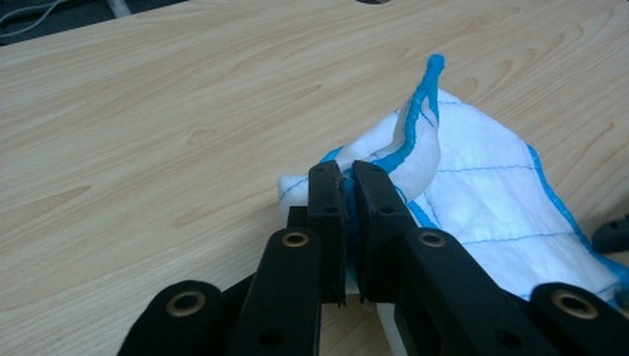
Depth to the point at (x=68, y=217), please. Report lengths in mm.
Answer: 185
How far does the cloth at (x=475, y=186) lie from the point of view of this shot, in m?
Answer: 0.186
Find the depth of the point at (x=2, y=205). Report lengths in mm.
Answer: 188
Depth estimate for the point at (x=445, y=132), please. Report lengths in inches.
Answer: 7.7
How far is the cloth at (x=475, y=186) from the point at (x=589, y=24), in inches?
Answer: 11.5
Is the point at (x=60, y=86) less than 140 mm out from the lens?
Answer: no
